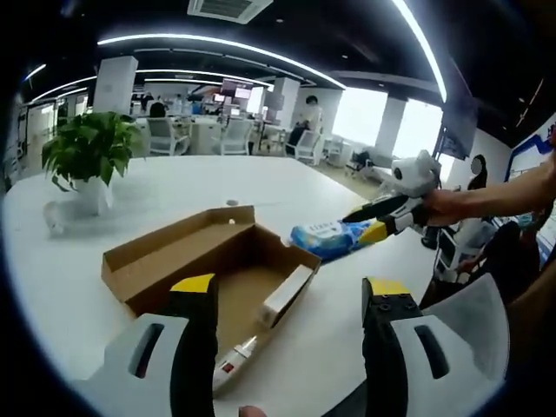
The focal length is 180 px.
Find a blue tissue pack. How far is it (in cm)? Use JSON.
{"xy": [333, 239], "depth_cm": 42.4}
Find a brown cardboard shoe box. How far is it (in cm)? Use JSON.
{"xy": [221, 242], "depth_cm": 29.6}
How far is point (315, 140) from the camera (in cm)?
333.6
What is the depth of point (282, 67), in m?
4.772
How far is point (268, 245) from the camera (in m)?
0.362
